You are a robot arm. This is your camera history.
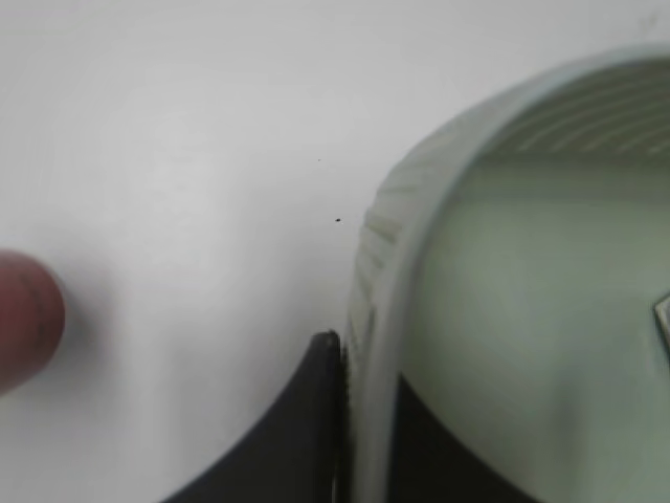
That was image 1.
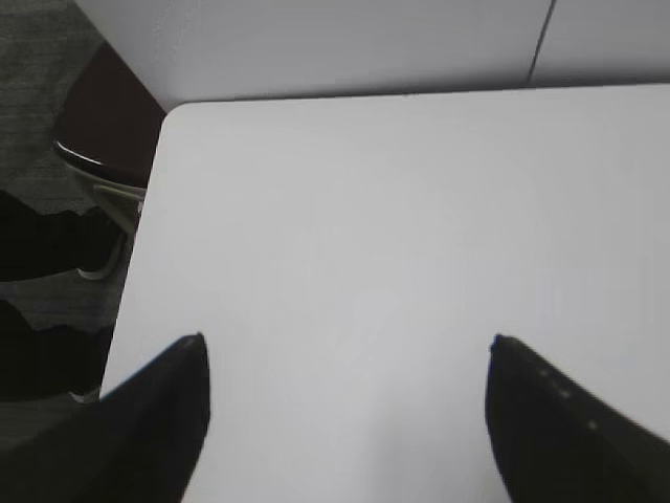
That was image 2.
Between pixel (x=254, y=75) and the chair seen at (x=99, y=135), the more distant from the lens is the chair seen at (x=99, y=135).
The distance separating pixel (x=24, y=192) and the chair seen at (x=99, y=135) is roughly 0.788 m.
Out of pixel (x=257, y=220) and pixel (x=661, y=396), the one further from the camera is pixel (x=257, y=220).
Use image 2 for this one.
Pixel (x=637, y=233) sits 0.443 m from the camera.
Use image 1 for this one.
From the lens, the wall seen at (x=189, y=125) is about 0.201 m away.
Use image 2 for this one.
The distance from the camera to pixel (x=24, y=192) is 1.346 m.
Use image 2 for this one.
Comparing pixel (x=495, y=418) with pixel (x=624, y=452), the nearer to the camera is pixel (x=624, y=452).
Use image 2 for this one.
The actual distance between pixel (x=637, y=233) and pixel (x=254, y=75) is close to 0.384 m.
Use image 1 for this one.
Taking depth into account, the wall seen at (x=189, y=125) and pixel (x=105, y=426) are 0.118 m apart.
